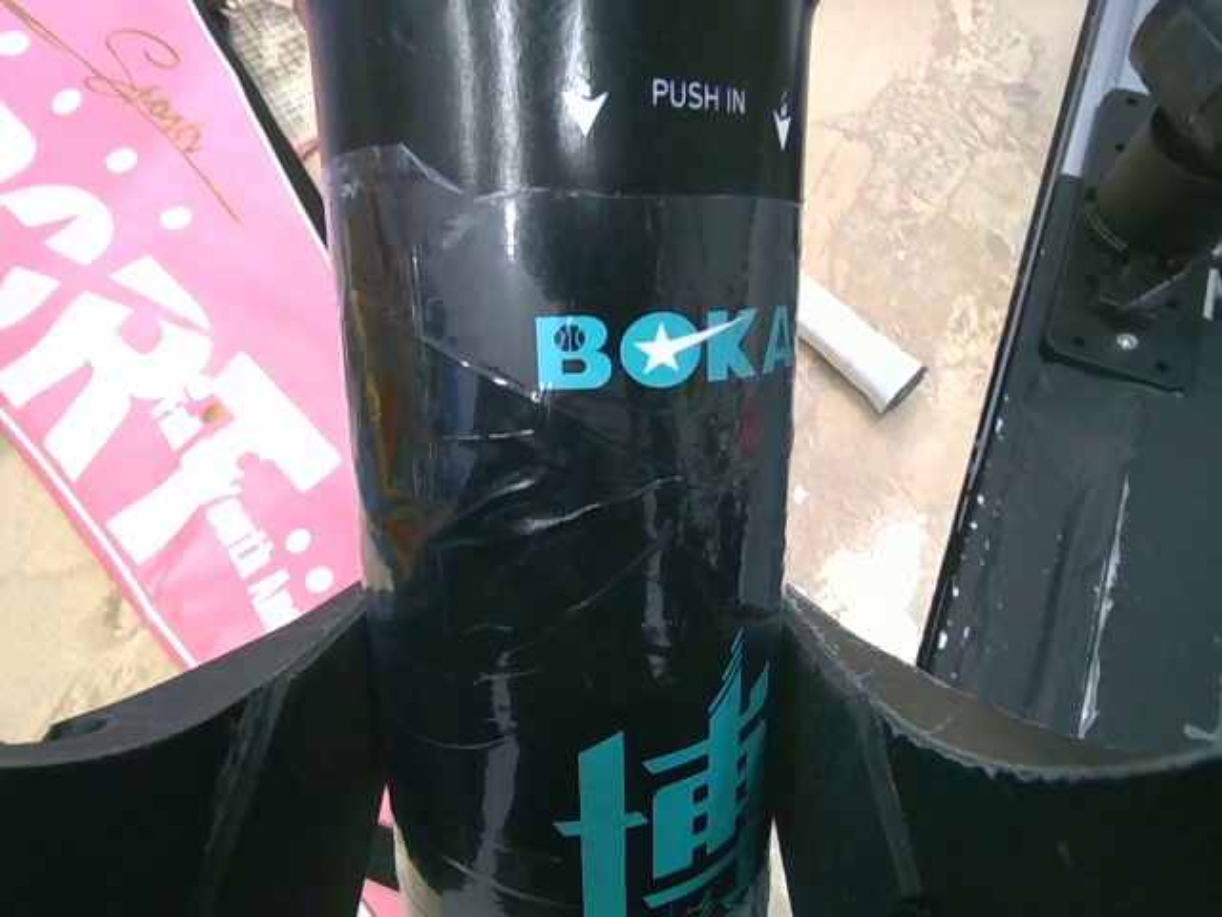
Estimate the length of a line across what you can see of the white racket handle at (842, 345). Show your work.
Real size: about 2.5 cm
Edges: (829, 361), (864, 323)
Apparent size = sqrt((864 - 829)^2 + (361 - 323)^2) = 52 px
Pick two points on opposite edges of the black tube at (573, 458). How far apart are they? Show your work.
Real size: about 5.4 cm
Edges: (358, 458), (787, 458)
Apparent size = 787 - 358 = 429 px
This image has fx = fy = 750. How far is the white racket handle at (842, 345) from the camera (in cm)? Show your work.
Distance from the camera = focal length * real size / apparent size = 750 * 2.5 / 52 = 36.1 cm
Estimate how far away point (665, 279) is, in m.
0.078
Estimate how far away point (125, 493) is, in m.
0.351
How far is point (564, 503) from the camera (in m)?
0.082
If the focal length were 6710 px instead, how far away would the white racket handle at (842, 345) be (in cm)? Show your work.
Distance from the camera = focal length * real size / apparent size = 6710 * 2.5 / 52 = 322.6 cm
